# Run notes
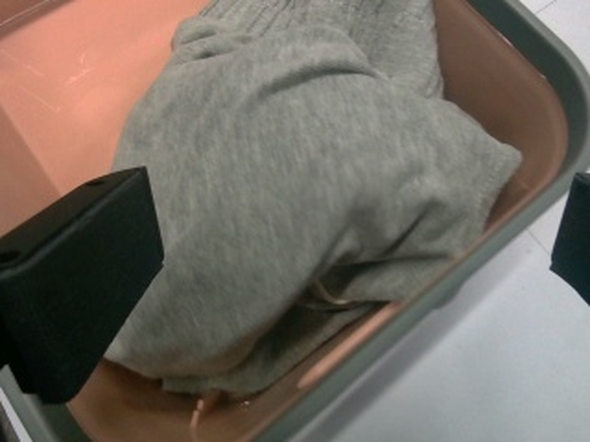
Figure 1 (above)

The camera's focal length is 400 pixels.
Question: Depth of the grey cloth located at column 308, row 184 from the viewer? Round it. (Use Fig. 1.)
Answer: 11 cm

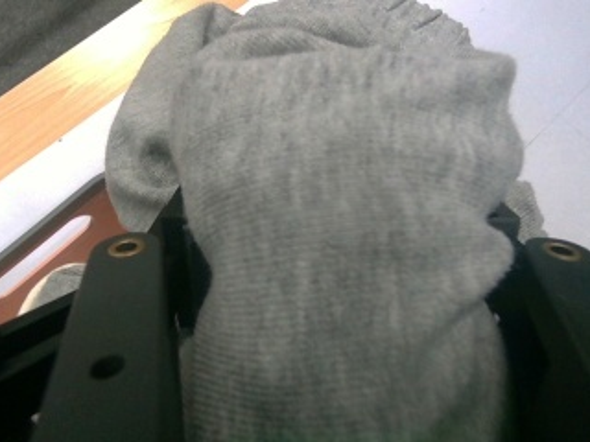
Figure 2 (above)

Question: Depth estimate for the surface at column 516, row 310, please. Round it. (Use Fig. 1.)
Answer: 19 cm

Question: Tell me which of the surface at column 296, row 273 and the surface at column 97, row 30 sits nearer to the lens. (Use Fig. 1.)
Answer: the surface at column 296, row 273

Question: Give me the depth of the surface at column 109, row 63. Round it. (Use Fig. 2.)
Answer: 40 cm

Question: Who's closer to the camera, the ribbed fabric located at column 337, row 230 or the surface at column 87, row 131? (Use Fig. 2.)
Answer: the ribbed fabric located at column 337, row 230

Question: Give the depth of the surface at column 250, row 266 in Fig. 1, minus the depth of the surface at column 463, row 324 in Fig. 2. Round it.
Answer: 4 cm

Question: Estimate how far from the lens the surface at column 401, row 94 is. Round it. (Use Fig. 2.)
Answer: 8 cm

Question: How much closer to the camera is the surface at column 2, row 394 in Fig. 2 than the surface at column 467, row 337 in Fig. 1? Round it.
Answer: 12 cm

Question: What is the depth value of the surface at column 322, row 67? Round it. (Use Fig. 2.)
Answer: 8 cm

